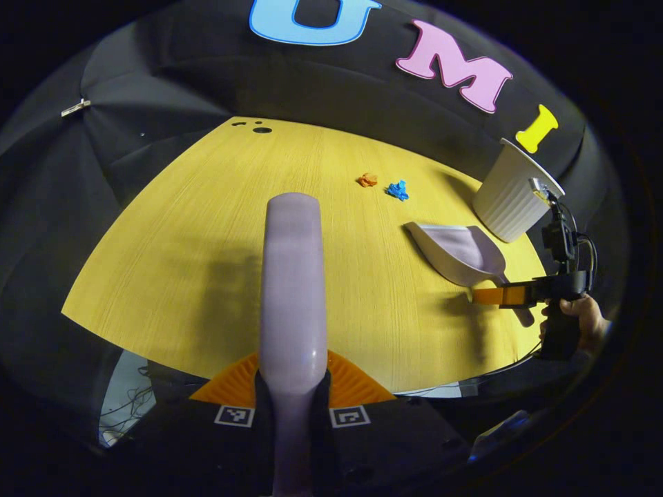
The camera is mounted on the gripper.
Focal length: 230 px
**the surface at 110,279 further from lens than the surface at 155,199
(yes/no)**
No

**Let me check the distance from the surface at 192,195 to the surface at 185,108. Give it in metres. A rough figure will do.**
0.43m

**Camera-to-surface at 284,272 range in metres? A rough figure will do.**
0.12m

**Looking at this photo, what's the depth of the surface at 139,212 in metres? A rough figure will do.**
0.26m

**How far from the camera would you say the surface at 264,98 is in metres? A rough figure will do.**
0.50m

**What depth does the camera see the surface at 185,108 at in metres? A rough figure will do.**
0.42m

